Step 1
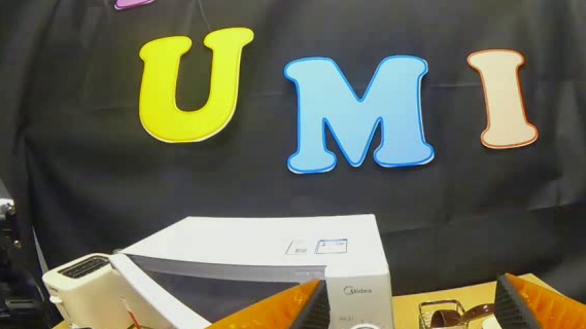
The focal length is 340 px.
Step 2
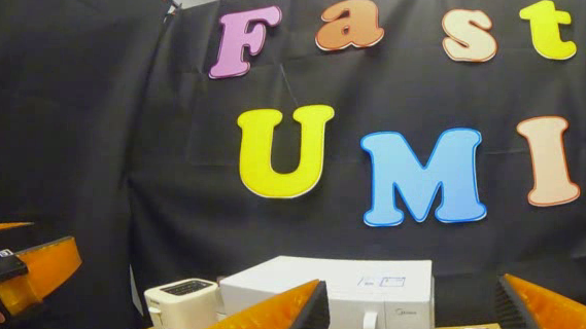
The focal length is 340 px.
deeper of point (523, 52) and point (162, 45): Point (162, 45).
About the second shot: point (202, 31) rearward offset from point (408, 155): 38.0 cm.
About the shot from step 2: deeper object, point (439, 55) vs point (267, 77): Point (267, 77).
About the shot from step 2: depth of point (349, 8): 104.6 cm.
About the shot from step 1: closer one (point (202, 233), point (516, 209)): Point (202, 233).
